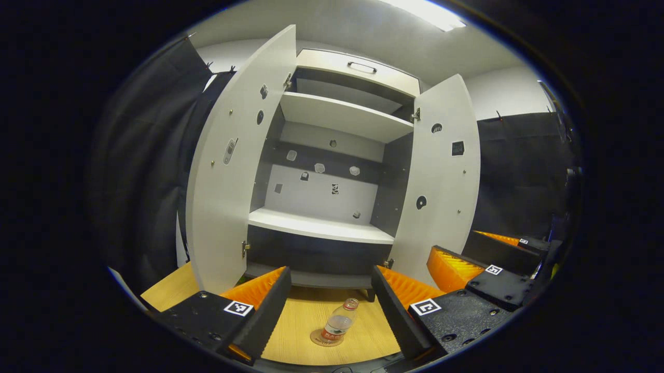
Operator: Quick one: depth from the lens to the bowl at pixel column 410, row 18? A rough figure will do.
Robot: I can't tell, because I don't see any bowl.
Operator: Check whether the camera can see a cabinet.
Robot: yes
